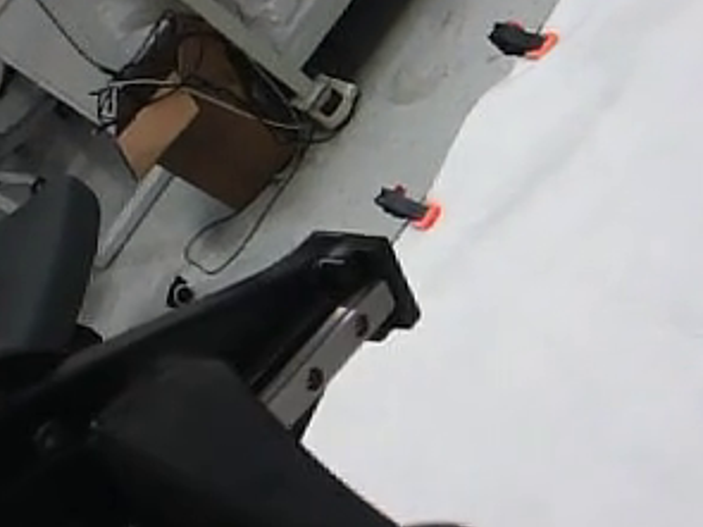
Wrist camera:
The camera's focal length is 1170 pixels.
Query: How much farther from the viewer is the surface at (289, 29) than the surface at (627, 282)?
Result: It's 171.2 centimeters farther away.
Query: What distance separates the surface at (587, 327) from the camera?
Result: Close to 54.2 centimeters.
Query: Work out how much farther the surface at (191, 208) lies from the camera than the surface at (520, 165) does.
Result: It's 196.5 centimeters deeper.
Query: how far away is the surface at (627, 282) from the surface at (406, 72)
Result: About 170.7 centimeters apart.
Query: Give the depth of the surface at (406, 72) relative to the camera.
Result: It's 220.5 centimeters away.
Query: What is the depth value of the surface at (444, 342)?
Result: Maybe 61.7 centimeters.
